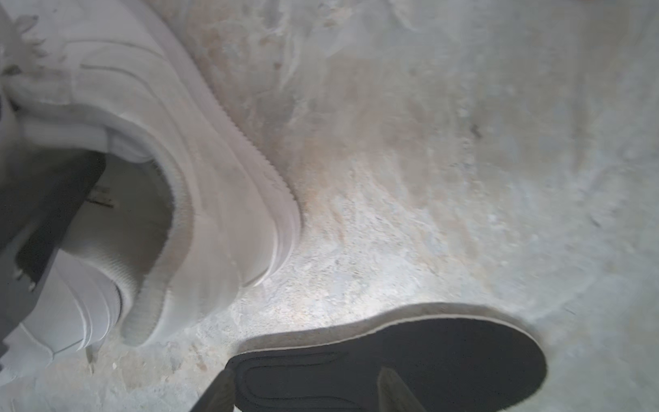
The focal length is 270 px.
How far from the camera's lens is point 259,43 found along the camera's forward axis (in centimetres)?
19.5

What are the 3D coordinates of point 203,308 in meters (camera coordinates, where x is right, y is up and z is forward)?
(-0.058, -0.044, 0.119)

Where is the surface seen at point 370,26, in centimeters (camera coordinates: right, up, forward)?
(2.4, 10.0, 17.6)

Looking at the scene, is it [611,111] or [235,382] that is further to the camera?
[235,382]

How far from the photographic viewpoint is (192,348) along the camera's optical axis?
0.838 ft

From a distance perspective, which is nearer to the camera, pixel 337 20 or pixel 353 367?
pixel 337 20

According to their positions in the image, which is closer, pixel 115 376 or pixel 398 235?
pixel 398 235

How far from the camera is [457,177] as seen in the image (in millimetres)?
174

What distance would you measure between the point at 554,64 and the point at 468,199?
0.241 ft

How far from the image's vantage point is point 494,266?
0.18 meters

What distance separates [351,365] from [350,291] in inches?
2.15

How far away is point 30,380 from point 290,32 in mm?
578

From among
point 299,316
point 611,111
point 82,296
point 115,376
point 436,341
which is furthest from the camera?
point 115,376

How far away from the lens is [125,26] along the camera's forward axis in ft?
0.54

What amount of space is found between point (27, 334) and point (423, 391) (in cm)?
31.8

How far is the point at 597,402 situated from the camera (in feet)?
0.56

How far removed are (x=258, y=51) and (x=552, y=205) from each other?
204 millimetres

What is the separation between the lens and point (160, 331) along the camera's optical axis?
10.1 cm

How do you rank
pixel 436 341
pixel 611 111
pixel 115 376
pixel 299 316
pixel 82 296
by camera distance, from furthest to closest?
pixel 115 376, pixel 82 296, pixel 299 316, pixel 436 341, pixel 611 111

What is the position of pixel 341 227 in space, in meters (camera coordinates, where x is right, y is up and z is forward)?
(0.007, -0.015, 0.198)

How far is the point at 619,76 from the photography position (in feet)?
0.49

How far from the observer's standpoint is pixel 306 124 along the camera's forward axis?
194mm

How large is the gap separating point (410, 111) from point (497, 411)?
0.19 m
